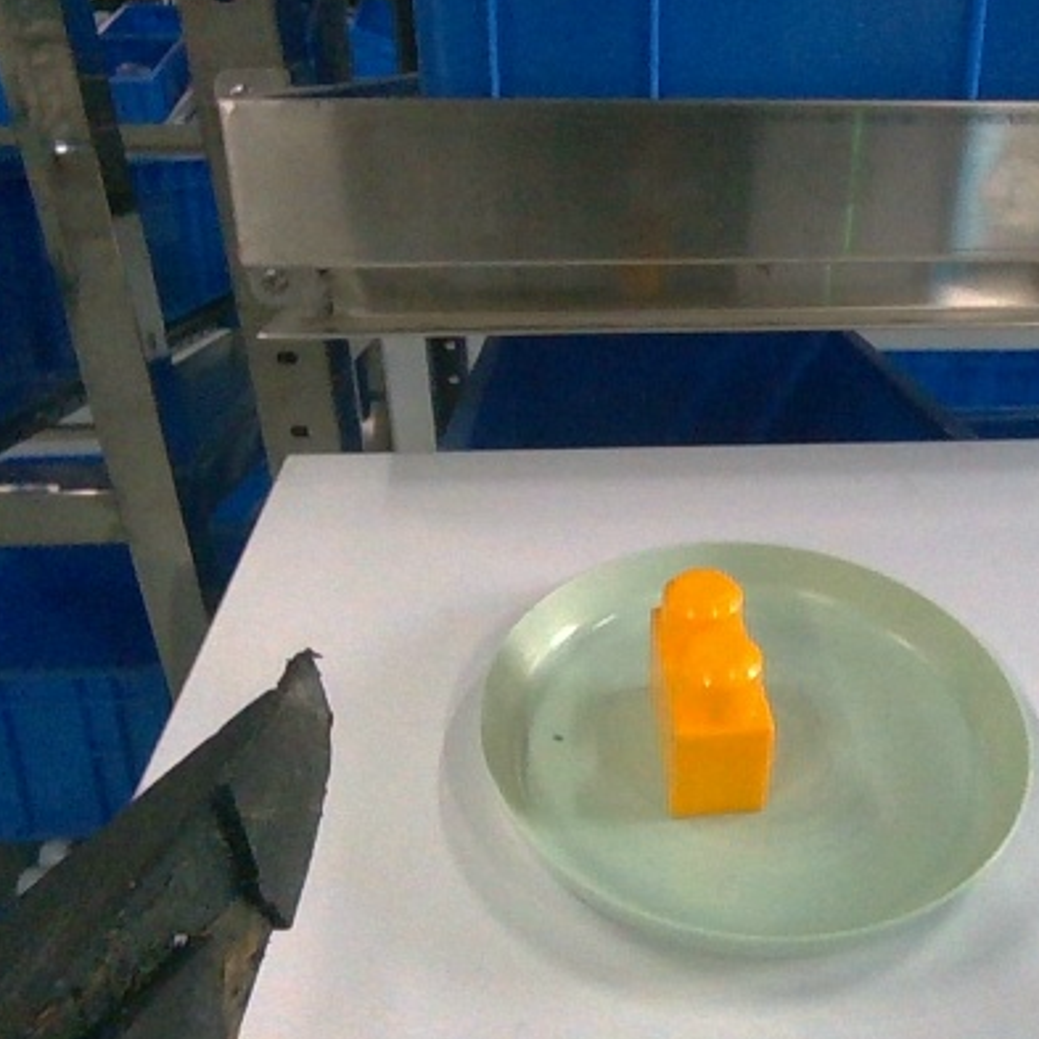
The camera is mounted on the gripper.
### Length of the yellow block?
8cm

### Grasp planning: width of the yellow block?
4cm

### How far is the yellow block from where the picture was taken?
32cm

